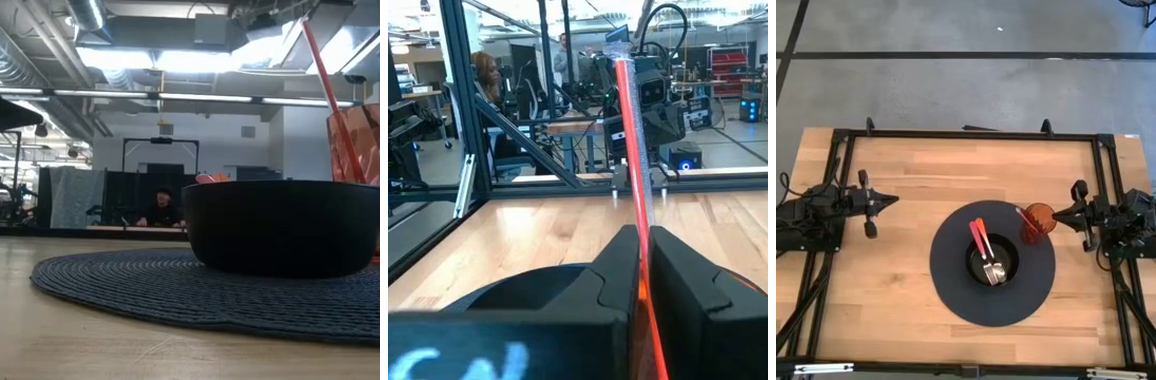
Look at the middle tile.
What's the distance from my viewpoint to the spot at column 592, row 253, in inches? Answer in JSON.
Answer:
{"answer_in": 20.3}
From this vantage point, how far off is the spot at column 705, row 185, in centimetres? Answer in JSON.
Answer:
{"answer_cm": 71.1}
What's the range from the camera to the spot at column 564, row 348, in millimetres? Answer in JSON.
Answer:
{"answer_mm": 35}
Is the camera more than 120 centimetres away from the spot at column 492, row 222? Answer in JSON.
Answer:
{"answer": false}
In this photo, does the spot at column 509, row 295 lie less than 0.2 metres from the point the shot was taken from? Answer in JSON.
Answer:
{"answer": false}
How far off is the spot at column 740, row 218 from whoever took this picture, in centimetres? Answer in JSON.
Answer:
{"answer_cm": 57.3}
